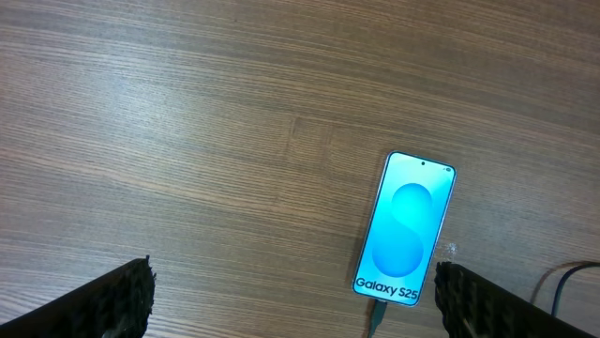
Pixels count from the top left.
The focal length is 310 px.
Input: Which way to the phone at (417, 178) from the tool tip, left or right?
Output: Right.
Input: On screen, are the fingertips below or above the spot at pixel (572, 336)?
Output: Above.
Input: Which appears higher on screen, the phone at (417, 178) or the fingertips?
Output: The phone at (417, 178).
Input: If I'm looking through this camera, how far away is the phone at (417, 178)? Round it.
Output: 12 inches.
